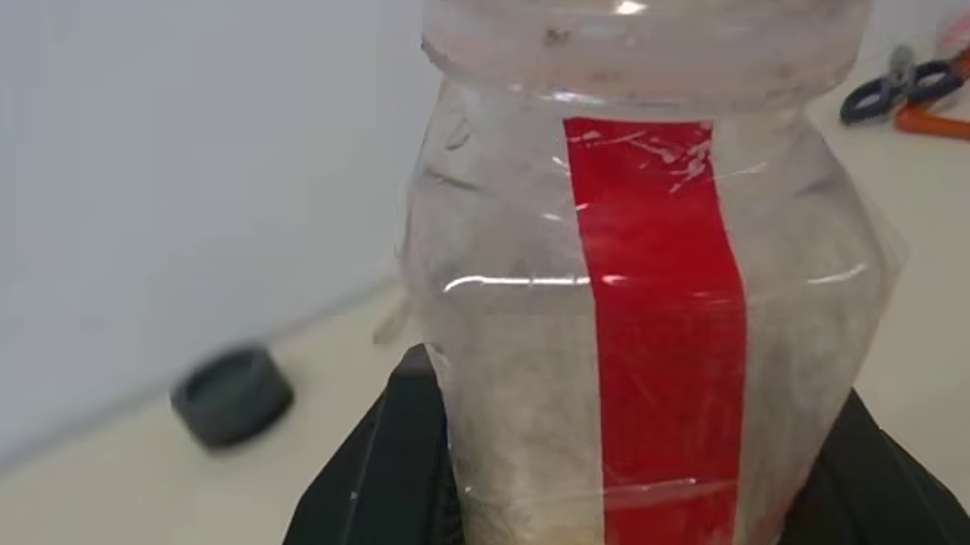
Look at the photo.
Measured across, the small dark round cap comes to 6.0 centimeters.
